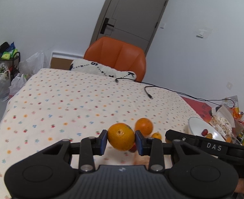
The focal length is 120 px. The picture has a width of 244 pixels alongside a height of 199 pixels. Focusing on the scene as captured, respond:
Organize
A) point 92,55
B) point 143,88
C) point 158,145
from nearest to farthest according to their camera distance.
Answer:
point 158,145 < point 143,88 < point 92,55

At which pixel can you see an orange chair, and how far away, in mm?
[116,56], 911 mm

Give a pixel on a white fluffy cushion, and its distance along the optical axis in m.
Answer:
[100,70], 0.803 m

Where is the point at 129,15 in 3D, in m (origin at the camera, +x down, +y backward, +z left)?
(-1.184, -1.379, -0.104)

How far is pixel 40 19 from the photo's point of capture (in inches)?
39.94

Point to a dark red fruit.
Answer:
[133, 148]

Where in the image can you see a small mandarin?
(156,135)

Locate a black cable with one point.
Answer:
(149,96)

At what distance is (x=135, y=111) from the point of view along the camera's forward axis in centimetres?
34.2

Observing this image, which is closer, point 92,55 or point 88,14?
point 92,55

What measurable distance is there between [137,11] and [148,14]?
0.169 metres

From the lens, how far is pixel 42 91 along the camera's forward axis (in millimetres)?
265

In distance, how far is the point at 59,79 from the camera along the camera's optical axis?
35.5cm

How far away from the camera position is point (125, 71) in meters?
0.922

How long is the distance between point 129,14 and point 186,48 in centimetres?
91.4

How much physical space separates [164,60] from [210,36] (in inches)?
27.96

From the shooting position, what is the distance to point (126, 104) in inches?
13.98

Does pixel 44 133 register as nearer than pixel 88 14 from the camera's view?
Yes

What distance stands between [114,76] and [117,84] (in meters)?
0.381

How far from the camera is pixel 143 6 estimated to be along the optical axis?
1.340 m

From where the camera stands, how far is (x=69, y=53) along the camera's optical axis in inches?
56.78

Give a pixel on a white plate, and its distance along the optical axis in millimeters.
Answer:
(195, 125), 353 millimeters

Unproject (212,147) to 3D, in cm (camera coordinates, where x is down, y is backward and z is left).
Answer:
(5.8, -10.8, -11.3)
